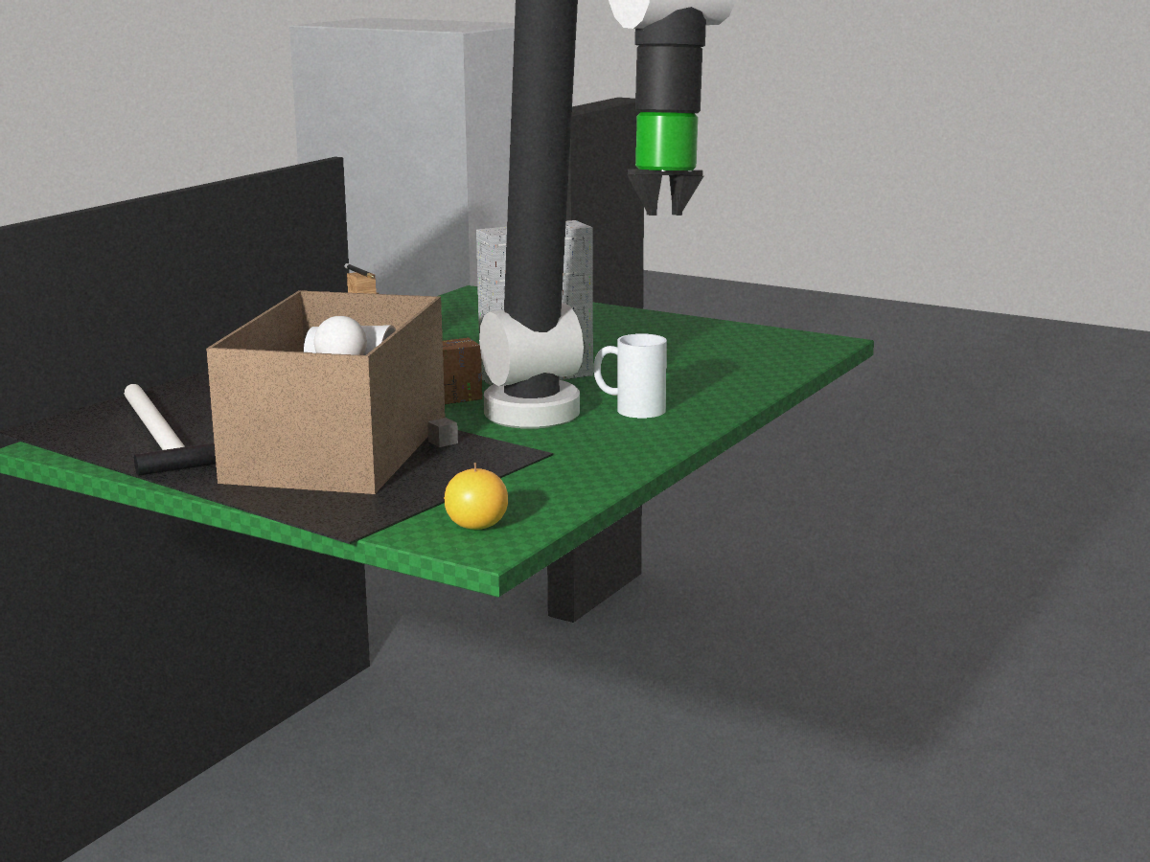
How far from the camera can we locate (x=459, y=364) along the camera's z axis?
2233 mm

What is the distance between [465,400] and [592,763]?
3.281ft

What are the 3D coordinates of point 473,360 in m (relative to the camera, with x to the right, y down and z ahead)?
(-0.142, -0.099, 2.240)

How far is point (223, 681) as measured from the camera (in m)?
2.967

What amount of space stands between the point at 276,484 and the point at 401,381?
0.198 meters

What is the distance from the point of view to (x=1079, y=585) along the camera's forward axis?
3.733m

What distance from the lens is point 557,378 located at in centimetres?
216.5

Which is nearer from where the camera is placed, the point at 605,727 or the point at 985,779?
the point at 985,779

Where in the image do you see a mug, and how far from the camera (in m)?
(637, 374), 2.159 m

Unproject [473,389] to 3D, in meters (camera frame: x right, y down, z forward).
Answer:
(-0.143, -0.059, 2.253)

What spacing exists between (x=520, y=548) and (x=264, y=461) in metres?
0.369

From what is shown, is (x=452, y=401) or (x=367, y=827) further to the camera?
(x=367, y=827)

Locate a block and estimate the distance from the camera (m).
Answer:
(360, 283), 2.319 m

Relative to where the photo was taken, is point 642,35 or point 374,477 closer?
point 642,35

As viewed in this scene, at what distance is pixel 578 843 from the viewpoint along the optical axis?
107.26 inches

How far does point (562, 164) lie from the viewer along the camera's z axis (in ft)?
6.667

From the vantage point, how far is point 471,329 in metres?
2.633

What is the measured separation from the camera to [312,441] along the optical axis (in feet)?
6.202

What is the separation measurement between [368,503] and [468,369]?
421 mm
